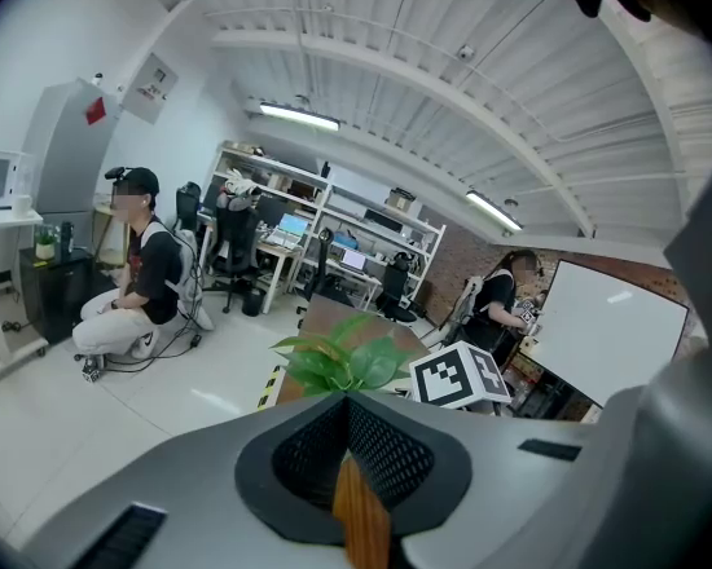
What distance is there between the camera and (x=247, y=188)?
1412 mm

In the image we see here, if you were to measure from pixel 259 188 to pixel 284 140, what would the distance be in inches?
85.95

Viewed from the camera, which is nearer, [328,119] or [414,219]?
[328,119]

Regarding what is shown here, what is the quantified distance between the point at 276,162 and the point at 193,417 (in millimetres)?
3114

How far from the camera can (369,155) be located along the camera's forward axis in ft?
10.085

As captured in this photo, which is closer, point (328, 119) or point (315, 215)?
point (328, 119)

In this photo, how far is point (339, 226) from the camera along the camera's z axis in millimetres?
3356

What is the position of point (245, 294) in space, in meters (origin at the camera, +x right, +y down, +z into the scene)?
(-1.142, 0.099, 1.847)

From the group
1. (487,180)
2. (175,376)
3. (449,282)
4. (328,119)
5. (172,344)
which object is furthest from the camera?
(449,282)

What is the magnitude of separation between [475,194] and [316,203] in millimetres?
2318

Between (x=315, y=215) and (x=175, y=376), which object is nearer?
(x=175, y=376)

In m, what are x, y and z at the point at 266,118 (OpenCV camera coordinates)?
(-1.569, -2.999, 2.675)

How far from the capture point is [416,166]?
2.934 metres

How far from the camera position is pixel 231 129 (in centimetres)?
233.6

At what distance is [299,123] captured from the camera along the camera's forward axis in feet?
9.128

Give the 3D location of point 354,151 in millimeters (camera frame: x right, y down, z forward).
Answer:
(-14, -2308, 3030)

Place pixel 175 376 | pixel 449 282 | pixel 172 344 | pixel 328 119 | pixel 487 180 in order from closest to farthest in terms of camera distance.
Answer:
pixel 175 376 → pixel 172 344 → pixel 328 119 → pixel 487 180 → pixel 449 282

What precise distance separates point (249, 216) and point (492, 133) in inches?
98.17

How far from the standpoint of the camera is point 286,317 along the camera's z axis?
2169mm

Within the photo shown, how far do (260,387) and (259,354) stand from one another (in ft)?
1.073

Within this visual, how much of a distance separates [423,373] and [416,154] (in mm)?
3610

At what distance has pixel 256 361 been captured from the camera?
1340mm

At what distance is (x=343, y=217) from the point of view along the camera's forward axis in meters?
2.812
